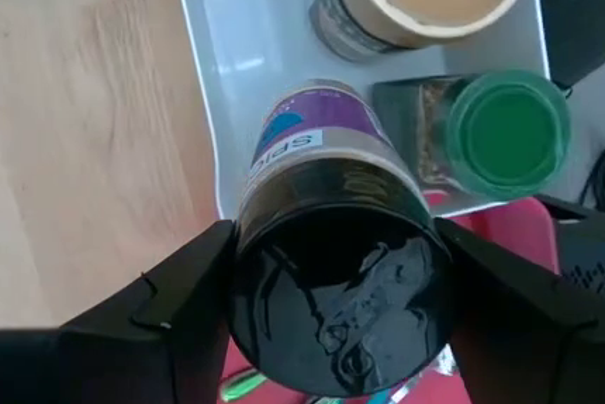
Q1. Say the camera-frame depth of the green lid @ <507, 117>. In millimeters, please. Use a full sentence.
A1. From the viewpoint of this photo, the green lid @ <507, 117> is 150 mm away.

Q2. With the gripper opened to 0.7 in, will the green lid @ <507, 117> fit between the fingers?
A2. No.

